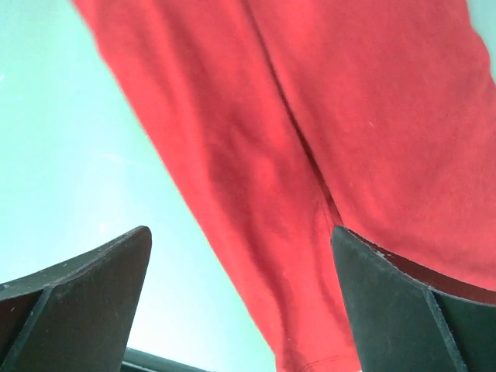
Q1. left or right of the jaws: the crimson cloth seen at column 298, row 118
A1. right

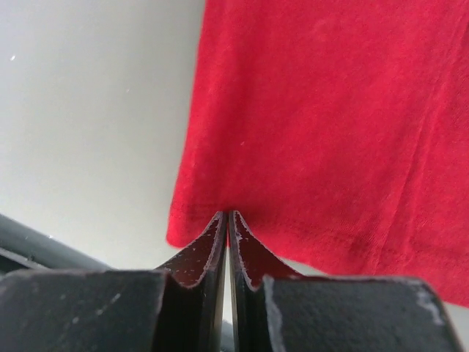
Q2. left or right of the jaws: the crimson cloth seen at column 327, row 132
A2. right

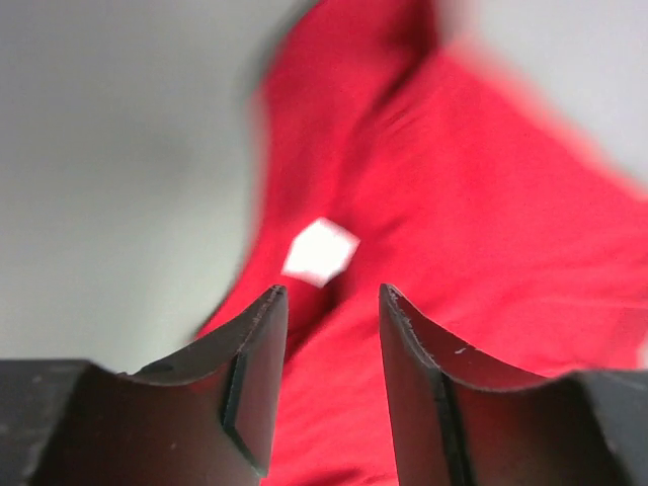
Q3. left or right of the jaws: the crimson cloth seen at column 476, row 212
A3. right

